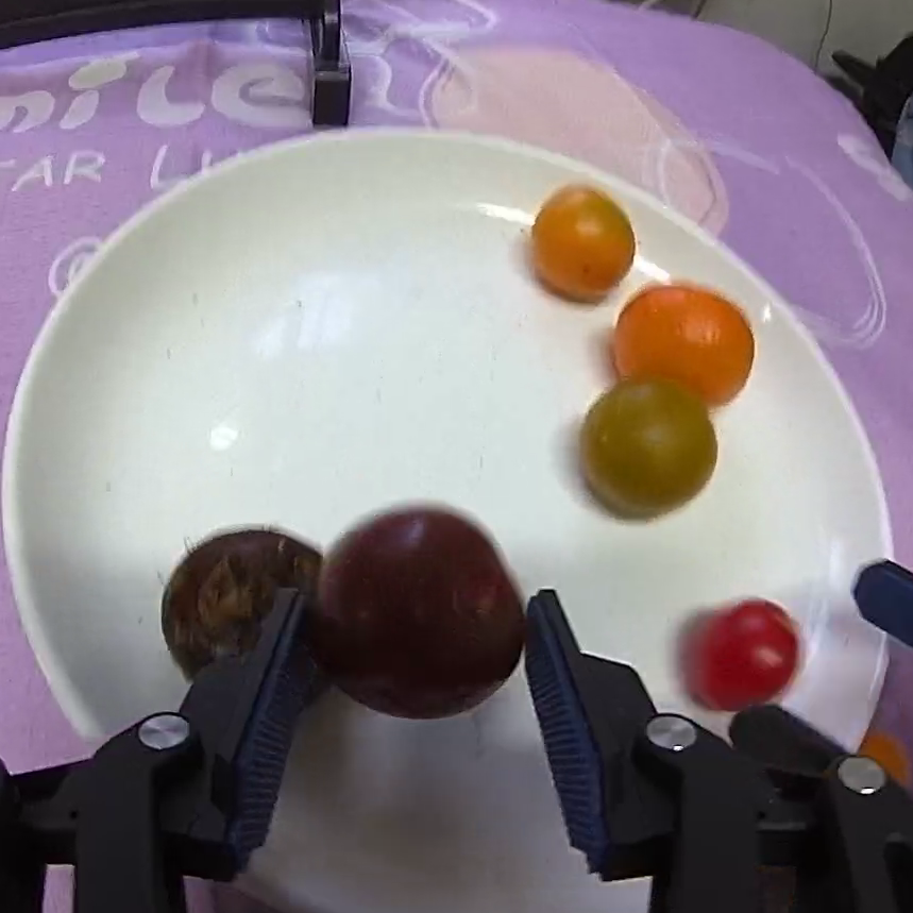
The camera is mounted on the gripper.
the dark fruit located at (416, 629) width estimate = 1.3 inches
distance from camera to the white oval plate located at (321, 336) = 7.9 inches
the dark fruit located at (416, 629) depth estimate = 3.7 inches
